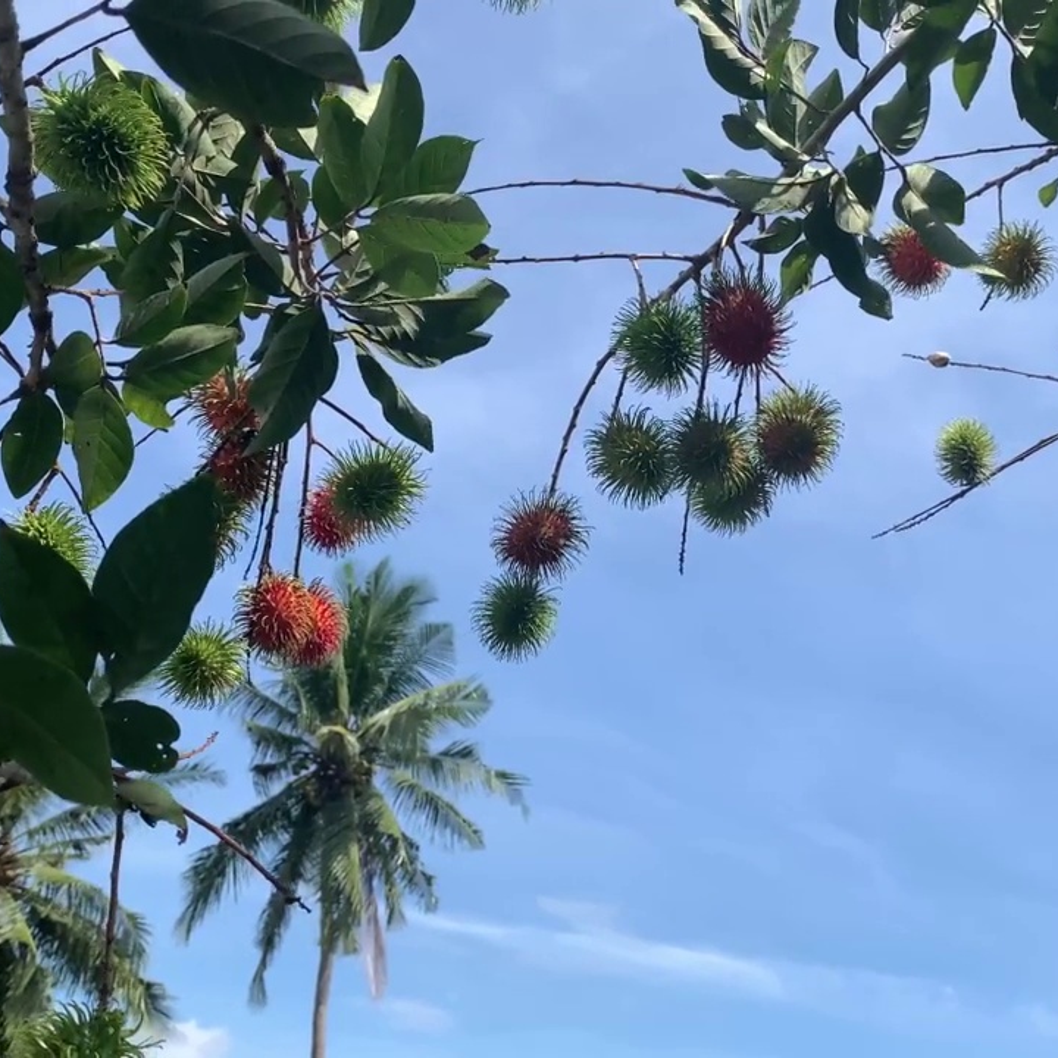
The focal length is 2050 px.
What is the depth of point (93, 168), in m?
0.764
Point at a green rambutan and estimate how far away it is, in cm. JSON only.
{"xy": [100, 141], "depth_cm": 76.3}
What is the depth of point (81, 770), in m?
0.452
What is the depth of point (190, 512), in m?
0.493
